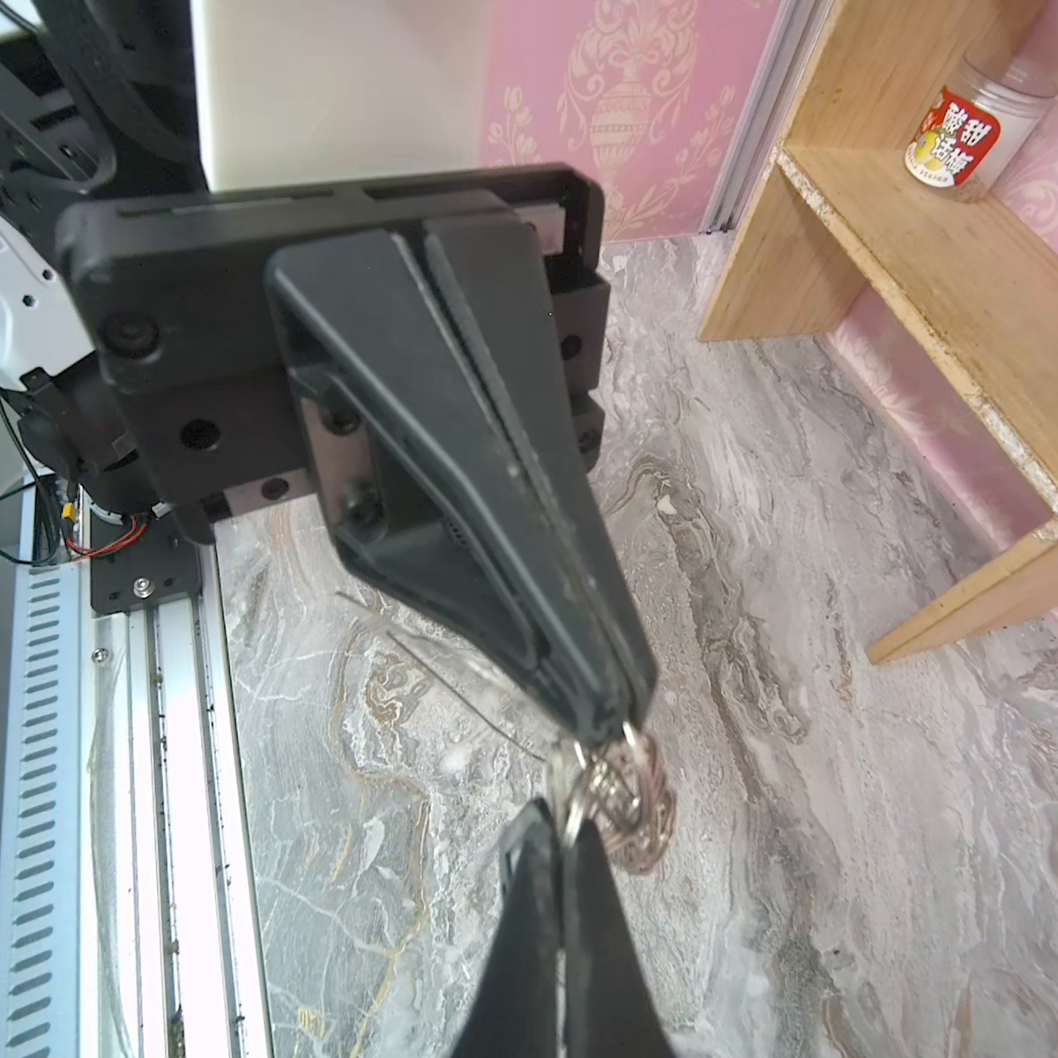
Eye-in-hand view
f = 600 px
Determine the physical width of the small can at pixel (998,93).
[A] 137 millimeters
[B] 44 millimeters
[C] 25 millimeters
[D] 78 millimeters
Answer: D
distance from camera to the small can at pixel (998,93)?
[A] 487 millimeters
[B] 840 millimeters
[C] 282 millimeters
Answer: A
